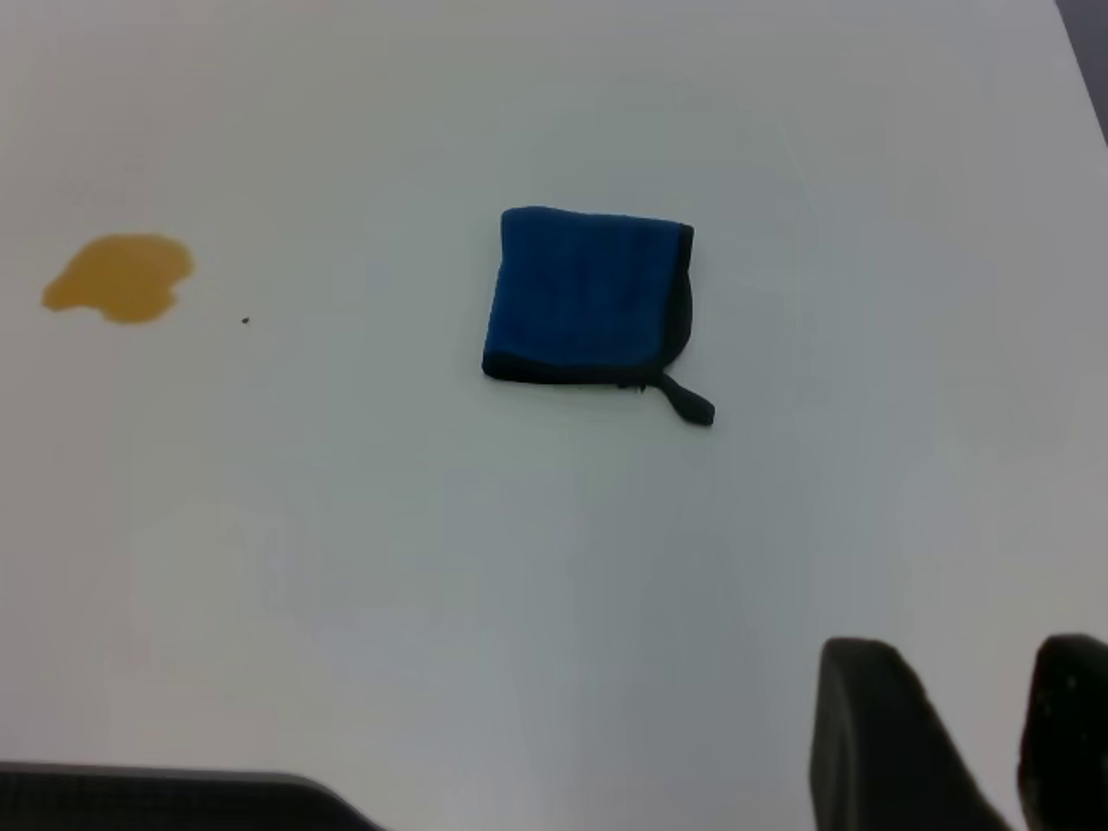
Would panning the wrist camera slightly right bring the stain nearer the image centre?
No
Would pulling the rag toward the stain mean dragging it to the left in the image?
Yes
